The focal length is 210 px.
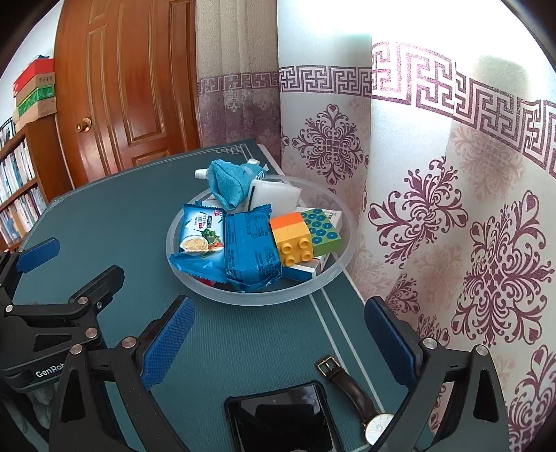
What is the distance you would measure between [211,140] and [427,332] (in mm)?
664

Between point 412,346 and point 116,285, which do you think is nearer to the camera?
point 412,346

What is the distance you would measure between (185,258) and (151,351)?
130 mm

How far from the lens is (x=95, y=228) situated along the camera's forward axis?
305mm

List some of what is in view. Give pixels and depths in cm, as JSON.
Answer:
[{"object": "filled bowl", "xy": [192, 282], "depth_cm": 17.9}]

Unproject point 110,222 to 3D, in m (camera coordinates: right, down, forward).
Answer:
(-0.322, -0.011, 0.319)

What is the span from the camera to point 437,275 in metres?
0.211

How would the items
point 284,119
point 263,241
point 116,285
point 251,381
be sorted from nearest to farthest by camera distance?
1. point 116,285
2. point 251,381
3. point 263,241
4. point 284,119

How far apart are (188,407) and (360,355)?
0.502ft

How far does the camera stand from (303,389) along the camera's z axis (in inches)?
4.97

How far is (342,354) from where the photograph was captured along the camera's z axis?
15.4 centimetres

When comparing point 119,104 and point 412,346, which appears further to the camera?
point 119,104

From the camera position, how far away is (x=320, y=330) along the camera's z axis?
17.6cm

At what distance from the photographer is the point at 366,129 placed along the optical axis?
0.886ft

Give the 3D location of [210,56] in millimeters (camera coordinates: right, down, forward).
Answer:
(-179, -454, 419)

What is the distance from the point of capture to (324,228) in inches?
8.23

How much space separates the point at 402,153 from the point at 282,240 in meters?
0.122

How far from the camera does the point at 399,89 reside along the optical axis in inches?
4.27
